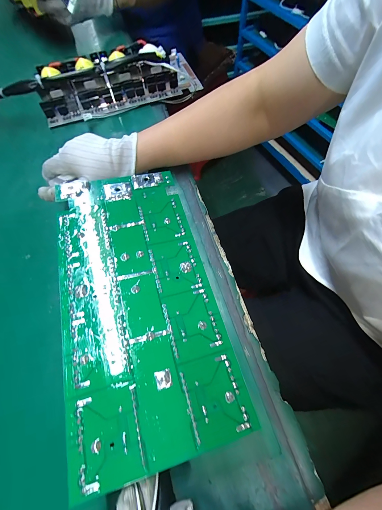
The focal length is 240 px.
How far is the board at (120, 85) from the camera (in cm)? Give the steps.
Edges: (39, 104), (194, 73)
Actual span ≈ 29.0 cm
Span in the image = √((194 − 39)² + (104 − 73)²) = 158 px
Distance = focal length × actual span ÷ span in the image = 240 × 29.0 ÷ 158 = 44.1 cm
